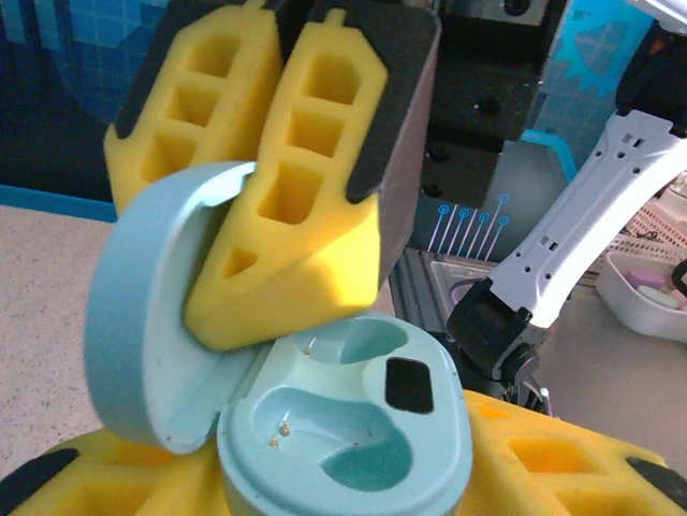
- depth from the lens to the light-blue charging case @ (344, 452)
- 2.6 inches.
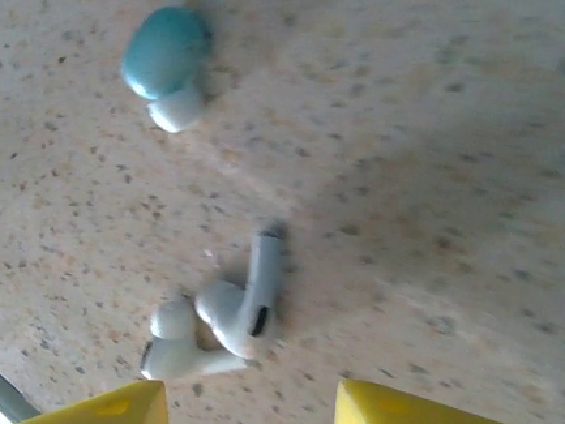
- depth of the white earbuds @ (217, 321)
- 4.9 inches.
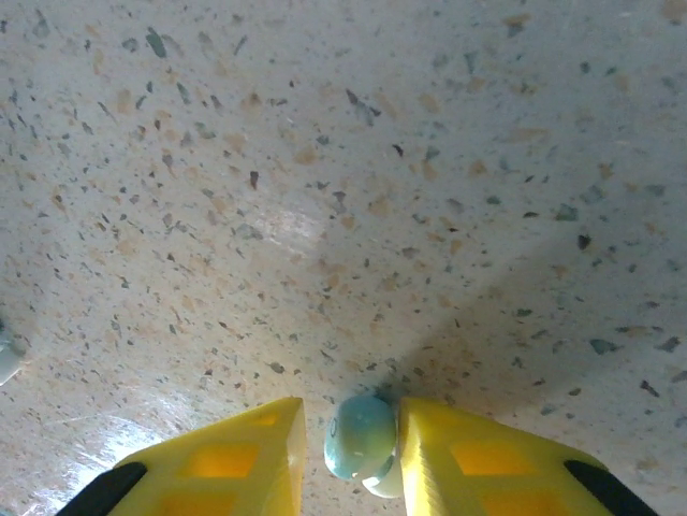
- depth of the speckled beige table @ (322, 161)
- 3.0 inches.
